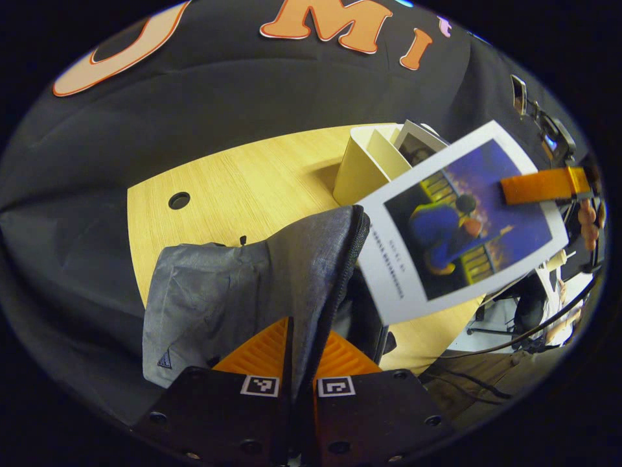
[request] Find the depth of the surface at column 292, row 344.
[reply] 3.8in
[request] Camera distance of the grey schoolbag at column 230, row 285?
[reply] 11.2in
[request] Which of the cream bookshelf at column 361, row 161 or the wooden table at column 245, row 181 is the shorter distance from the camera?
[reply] The cream bookshelf
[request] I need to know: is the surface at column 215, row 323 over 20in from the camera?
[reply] No
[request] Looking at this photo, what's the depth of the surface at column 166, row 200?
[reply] 16.5in
